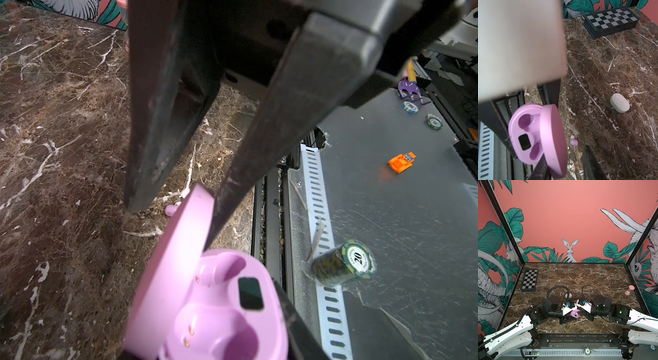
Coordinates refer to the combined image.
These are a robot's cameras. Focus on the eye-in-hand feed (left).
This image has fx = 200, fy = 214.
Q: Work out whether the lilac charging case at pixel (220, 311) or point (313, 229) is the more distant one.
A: point (313, 229)
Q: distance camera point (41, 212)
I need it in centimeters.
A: 25.0
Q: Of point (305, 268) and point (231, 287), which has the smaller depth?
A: point (231, 287)
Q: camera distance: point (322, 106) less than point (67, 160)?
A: yes
